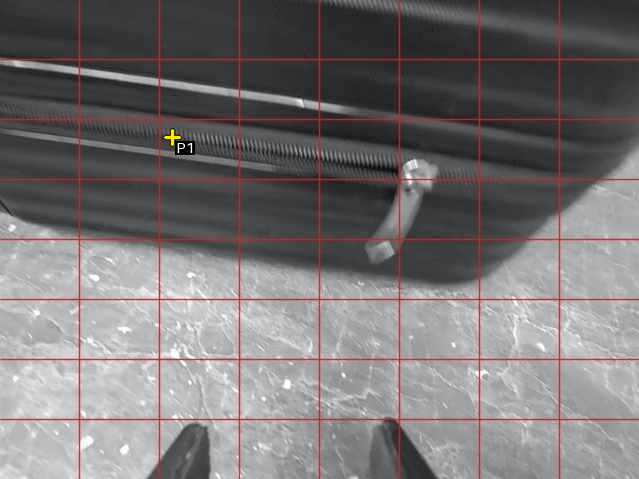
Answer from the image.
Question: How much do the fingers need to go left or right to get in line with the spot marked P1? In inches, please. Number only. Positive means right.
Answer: -1.9

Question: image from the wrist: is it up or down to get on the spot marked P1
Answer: up

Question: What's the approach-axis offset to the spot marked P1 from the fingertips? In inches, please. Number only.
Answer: 3.3

